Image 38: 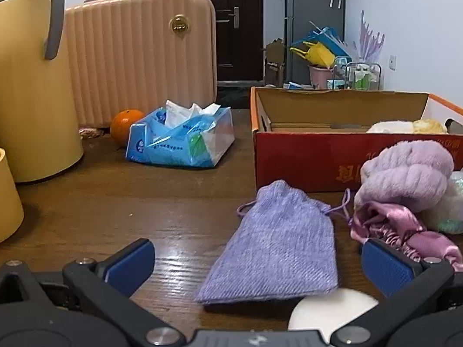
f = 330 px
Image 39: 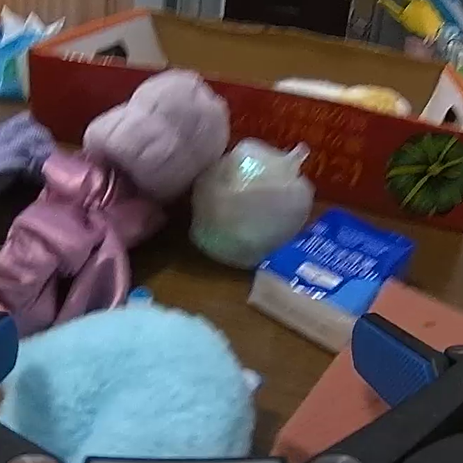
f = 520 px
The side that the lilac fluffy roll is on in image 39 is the left.
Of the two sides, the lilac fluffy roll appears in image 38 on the right.
